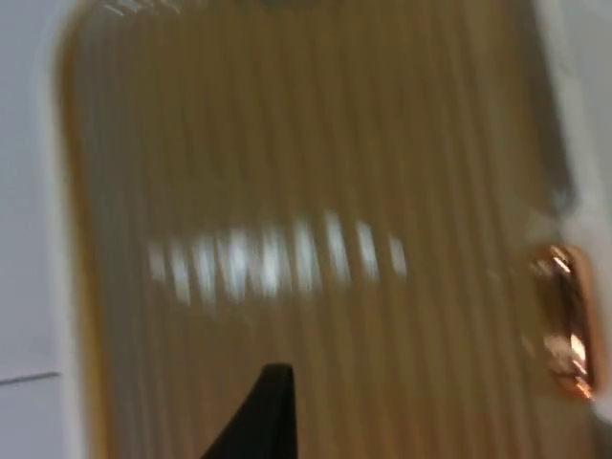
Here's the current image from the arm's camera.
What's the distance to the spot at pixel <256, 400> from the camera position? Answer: 13.0 cm
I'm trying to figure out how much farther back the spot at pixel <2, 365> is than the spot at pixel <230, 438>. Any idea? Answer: 31.1 cm
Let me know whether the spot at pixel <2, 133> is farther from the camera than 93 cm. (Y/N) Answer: N
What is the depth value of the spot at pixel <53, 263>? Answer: 45.4 cm
